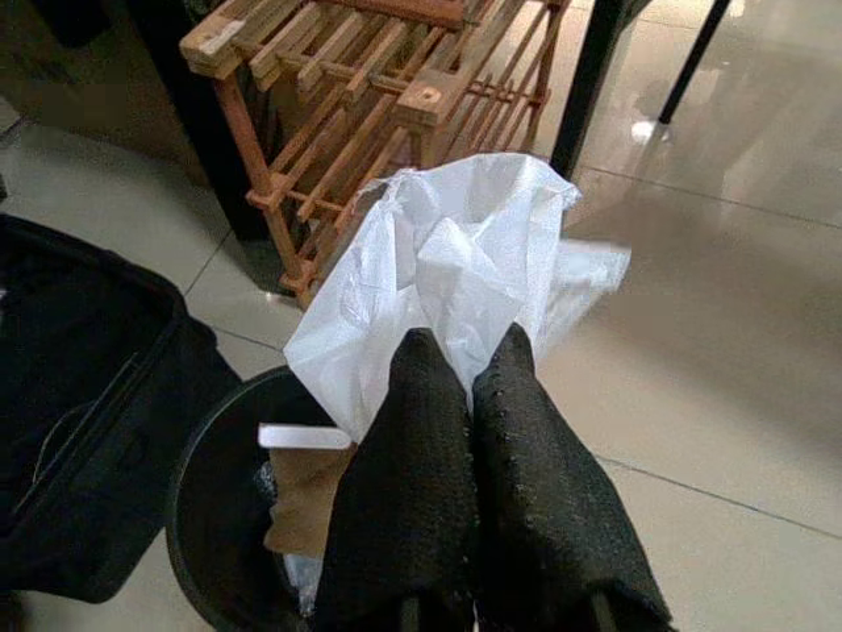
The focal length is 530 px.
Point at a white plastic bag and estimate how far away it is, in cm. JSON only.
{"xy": [461, 256], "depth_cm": 9.0}
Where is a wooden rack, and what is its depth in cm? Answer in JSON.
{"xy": [399, 92], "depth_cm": 42.1}
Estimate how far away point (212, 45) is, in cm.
43.5
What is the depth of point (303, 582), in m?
0.563
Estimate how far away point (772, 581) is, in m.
0.615
